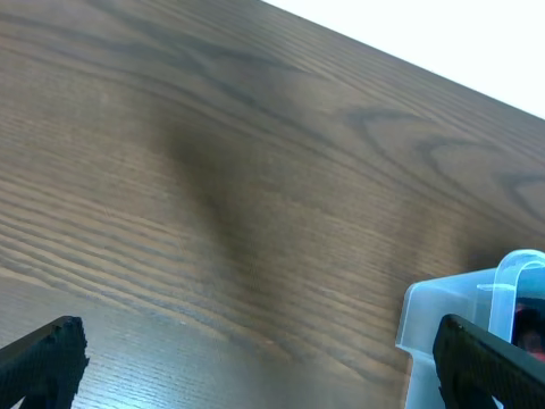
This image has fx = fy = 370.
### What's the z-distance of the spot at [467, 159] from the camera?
17.0 in

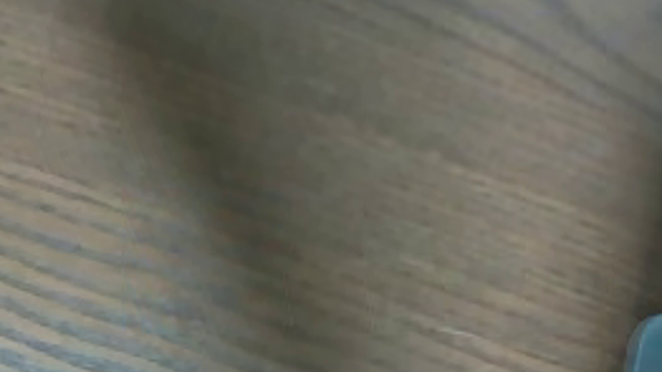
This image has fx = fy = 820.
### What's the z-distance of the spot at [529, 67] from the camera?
15.4 in

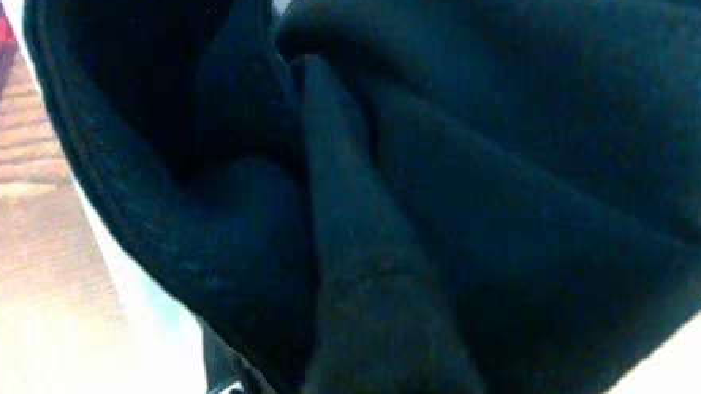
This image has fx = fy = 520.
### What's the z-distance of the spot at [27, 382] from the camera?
15.3 in

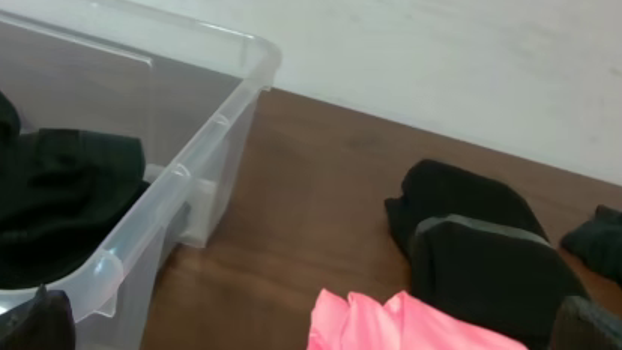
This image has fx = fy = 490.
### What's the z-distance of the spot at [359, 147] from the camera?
21.3 in

